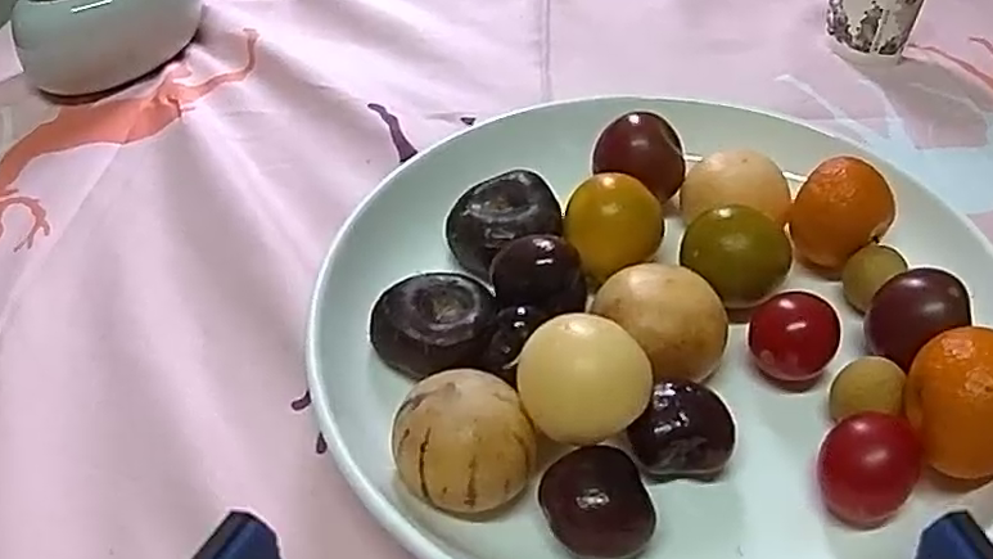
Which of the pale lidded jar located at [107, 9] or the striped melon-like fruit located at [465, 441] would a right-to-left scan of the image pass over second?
the pale lidded jar

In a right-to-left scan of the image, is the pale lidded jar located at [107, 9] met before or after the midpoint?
after

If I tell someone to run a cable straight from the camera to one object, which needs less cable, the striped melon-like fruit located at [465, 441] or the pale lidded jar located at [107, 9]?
the striped melon-like fruit

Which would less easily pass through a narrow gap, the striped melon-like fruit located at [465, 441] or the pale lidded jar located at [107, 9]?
the pale lidded jar

